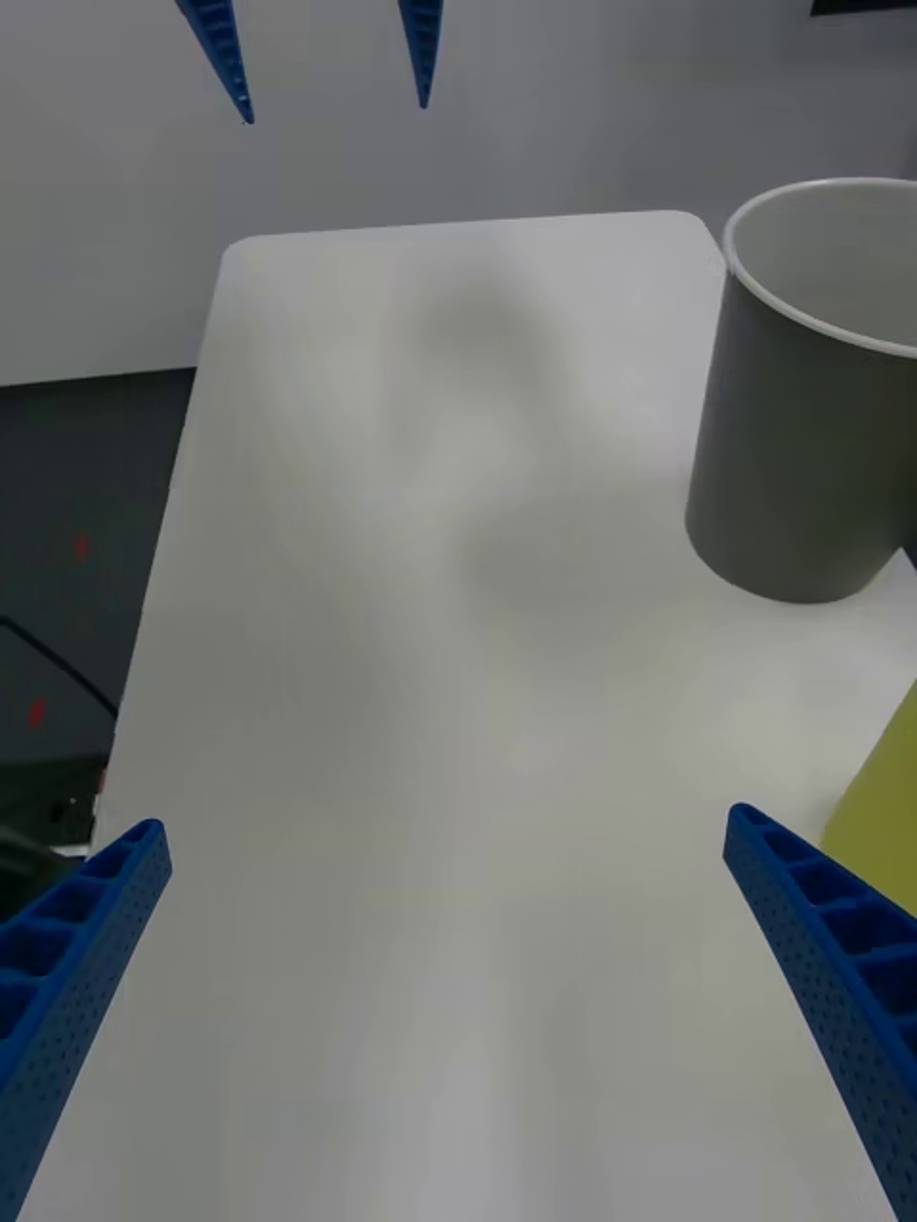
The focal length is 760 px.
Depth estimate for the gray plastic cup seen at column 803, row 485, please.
0.469 metres.
